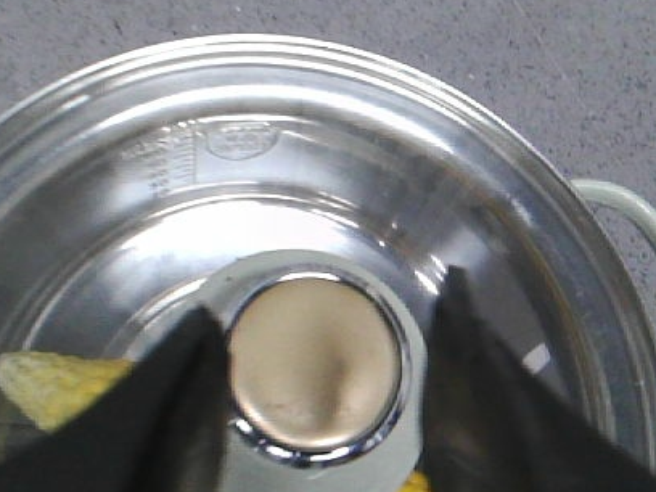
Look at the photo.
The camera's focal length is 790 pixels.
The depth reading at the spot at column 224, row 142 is 28.4 cm.
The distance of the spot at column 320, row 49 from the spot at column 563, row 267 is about 10.8 cm.
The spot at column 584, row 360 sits 25.6 cm from the camera.
